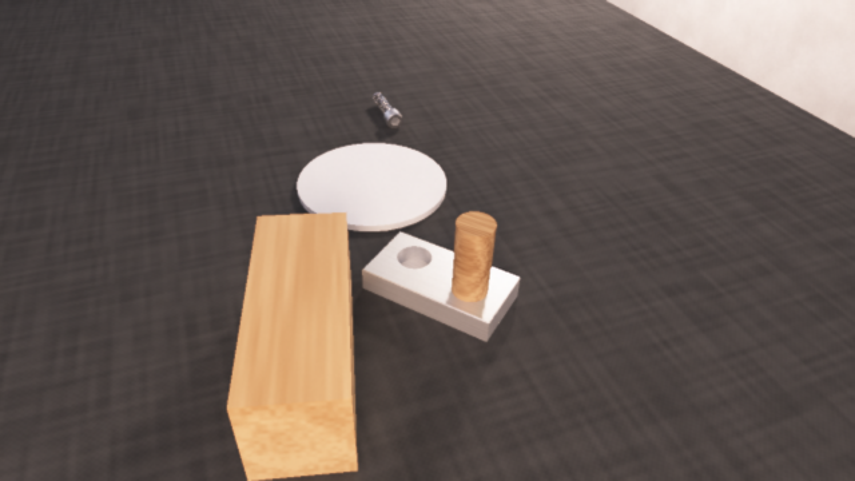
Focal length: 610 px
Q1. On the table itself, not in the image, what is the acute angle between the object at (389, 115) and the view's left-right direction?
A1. 69 deg

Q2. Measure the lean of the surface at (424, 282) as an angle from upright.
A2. 90 deg

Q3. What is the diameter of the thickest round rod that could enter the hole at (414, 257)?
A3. 18 mm

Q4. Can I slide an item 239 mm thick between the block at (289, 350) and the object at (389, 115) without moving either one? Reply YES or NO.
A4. NO

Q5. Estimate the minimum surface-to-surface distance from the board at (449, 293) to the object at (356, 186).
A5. 19 mm

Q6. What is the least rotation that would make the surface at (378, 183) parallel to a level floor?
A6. 0 deg

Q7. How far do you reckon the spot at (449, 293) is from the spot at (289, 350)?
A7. 94 mm

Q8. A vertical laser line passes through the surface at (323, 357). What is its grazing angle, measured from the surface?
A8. 90 deg

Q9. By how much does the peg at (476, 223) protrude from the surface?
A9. 39 mm

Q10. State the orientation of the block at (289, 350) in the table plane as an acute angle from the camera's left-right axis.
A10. 83 deg

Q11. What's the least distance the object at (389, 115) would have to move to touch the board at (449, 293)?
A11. 133 mm

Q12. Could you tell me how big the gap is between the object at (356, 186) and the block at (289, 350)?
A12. 43 mm

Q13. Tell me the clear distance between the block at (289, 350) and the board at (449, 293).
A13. 6 mm

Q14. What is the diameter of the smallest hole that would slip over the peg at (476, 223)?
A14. 18 mm

